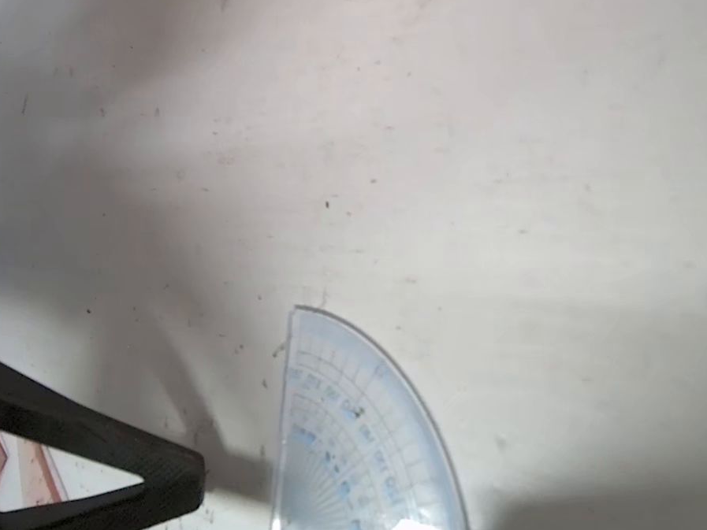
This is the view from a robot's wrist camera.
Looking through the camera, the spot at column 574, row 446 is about 0.089 metres away.
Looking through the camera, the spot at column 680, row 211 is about 0.080 metres away.
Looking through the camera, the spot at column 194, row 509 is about 0.142 metres away.
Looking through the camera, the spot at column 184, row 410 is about 0.161 metres away.
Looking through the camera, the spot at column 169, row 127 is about 0.173 metres away.
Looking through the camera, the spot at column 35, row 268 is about 0.228 metres away.
